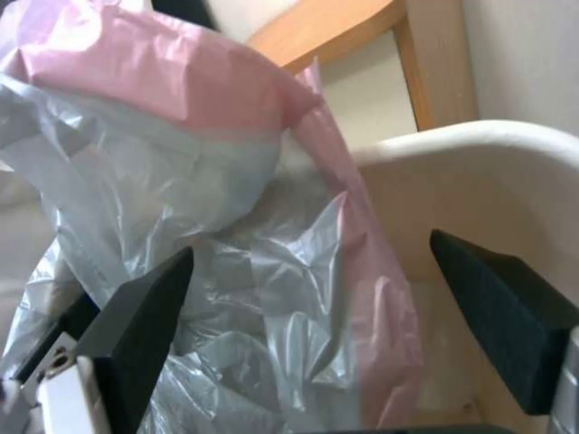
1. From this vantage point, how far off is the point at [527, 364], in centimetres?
The camera is separated from the point at [527, 364] by 7.5 centimetres.
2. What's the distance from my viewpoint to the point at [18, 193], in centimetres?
Seen from the camera, the point at [18, 193] lies at a depth of 30.8 centimetres.
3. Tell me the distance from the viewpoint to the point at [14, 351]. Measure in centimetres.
In camera coordinates, the point at [14, 351] has a depth of 14.9 centimetres.
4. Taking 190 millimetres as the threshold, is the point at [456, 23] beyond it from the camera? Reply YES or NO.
YES
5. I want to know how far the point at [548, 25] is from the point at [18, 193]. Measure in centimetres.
Between the point at [548, 25] and the point at [18, 193], the distance is 71.0 centimetres.
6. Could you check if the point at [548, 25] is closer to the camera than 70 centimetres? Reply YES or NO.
YES
